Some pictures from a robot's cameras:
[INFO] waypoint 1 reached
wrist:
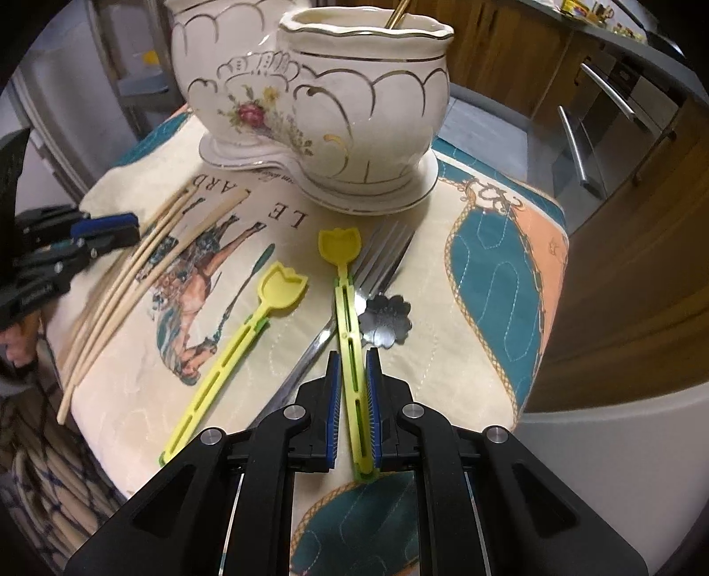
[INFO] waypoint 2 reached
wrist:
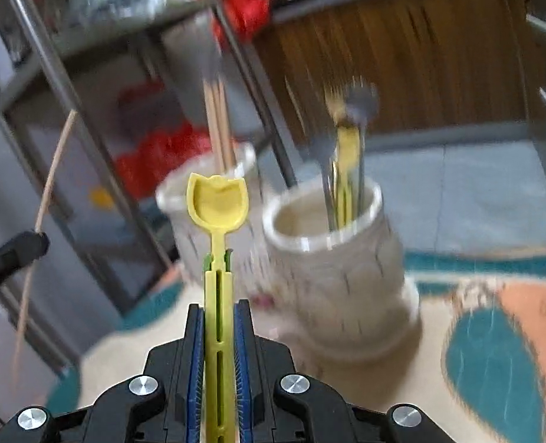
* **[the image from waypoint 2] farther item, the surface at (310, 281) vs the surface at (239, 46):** the surface at (239, 46)
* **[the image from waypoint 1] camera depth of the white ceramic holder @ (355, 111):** 9.4 cm
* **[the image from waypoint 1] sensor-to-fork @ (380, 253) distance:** 16.3 cm
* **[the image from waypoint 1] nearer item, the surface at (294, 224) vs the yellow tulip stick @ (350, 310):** the yellow tulip stick @ (350, 310)
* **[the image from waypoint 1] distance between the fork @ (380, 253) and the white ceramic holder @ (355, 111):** 8.7 cm
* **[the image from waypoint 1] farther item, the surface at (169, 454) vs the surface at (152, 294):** the surface at (152, 294)
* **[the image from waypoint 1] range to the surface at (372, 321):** 14.6 cm
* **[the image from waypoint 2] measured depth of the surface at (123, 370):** 33.0 cm
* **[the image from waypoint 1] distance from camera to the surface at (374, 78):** 8.2 cm
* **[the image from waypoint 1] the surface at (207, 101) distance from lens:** 11.1 cm
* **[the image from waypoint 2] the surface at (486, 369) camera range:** 20.8 cm
